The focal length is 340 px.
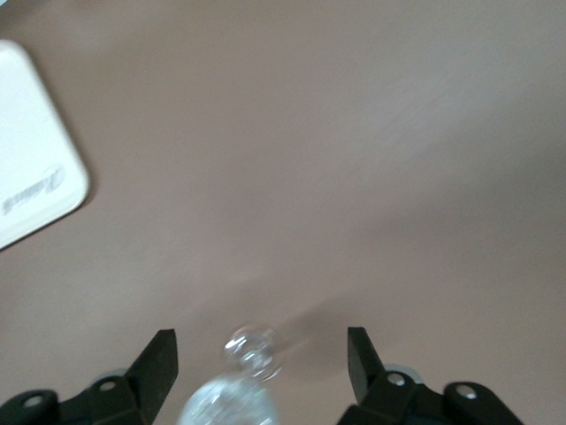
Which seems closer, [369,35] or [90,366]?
[369,35]

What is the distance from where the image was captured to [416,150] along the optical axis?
39.4 centimetres

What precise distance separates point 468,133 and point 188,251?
0.35 meters

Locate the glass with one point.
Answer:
(251,353)

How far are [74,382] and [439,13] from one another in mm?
624

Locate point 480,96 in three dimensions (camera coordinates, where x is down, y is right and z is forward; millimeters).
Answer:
(-134, 224, 389)

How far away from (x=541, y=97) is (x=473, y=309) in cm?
25.4

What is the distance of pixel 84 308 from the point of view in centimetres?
42.1

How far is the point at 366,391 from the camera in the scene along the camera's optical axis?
116 mm

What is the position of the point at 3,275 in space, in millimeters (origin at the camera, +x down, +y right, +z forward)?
(78, -354, 426)

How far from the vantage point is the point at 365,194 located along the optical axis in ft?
1.31

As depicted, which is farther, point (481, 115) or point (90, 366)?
point (90, 366)

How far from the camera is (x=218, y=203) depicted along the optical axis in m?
0.41

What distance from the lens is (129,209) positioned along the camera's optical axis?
41.4 centimetres

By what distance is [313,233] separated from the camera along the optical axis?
40.3 centimetres

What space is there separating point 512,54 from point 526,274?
0.825 feet

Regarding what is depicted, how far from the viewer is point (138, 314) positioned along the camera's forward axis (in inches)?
16.42
